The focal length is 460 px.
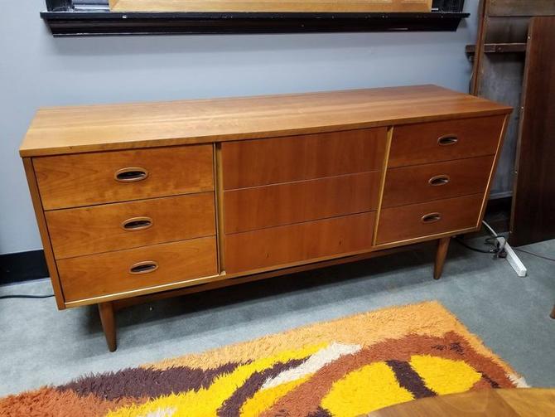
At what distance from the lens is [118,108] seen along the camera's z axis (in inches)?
61.7

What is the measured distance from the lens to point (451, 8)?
6.71 feet

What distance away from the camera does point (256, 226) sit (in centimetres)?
150

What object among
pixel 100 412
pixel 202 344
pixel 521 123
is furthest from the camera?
pixel 521 123

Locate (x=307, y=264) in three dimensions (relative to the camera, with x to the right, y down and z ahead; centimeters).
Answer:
(11, 21, 172)

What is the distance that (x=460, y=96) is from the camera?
1.81 metres

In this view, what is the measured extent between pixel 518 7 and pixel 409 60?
1.62 feet

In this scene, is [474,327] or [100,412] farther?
[474,327]

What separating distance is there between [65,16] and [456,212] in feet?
5.24

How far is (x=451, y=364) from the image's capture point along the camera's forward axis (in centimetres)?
153

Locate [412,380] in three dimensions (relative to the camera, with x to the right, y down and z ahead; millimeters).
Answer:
(431, 551, 1461)

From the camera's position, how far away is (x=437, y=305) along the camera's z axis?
1820mm

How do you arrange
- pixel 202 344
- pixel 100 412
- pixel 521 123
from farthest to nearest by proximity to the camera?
pixel 521 123, pixel 202 344, pixel 100 412

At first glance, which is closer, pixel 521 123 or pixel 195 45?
pixel 195 45

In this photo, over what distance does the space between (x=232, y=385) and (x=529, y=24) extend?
1887mm

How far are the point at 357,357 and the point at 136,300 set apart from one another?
0.77 meters

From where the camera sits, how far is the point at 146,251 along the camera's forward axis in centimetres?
142

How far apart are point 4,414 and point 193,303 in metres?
0.70

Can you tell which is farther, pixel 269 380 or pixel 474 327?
pixel 474 327

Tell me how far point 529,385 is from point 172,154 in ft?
4.38

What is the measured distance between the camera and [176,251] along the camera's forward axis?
1451 mm

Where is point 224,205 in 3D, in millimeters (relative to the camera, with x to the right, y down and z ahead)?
(-165, -10, 1433)

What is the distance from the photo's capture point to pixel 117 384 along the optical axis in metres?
1.43
